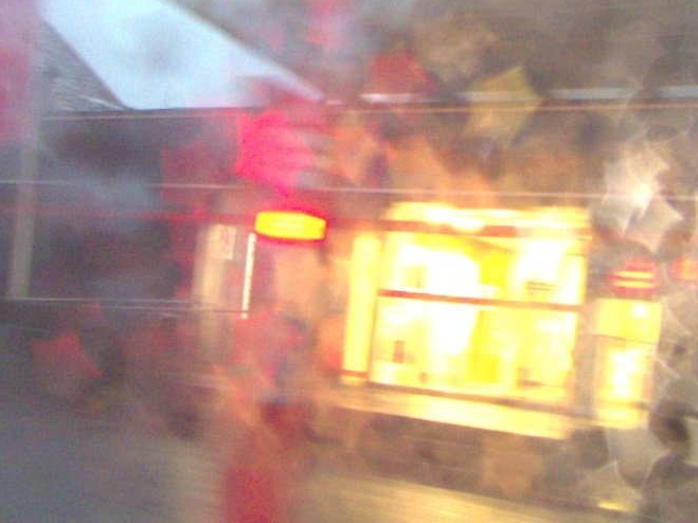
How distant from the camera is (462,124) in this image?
518 inches

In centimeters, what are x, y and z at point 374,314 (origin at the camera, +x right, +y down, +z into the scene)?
(34, 68, 1369)

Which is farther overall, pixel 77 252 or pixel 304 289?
pixel 77 252

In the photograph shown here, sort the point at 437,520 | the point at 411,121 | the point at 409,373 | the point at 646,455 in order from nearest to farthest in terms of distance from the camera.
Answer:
the point at 437,520
the point at 646,455
the point at 411,121
the point at 409,373

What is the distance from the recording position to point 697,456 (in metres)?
8.74

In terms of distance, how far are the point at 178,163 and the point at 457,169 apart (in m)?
4.67

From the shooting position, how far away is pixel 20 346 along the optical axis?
12742 mm

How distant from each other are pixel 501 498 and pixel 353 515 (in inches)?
68.8

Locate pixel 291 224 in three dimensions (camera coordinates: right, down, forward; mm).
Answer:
(-323, -193, 6034)

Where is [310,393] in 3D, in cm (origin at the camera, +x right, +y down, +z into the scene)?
(-22, 75, 615)

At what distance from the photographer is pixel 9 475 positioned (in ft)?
25.3

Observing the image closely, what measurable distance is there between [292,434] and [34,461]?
323 centimetres

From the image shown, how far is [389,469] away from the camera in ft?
31.2

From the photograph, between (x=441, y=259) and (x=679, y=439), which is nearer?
(x=679, y=439)

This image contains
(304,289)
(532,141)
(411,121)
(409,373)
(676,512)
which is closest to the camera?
(304,289)

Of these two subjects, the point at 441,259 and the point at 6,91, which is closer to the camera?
the point at 6,91

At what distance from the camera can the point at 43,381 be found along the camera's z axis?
13.2m

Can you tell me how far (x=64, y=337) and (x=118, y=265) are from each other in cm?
383

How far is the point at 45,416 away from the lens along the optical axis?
11141 millimetres

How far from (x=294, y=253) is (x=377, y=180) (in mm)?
7794

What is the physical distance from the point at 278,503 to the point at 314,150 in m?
1.97

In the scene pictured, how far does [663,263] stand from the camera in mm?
11621

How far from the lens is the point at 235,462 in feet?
18.7
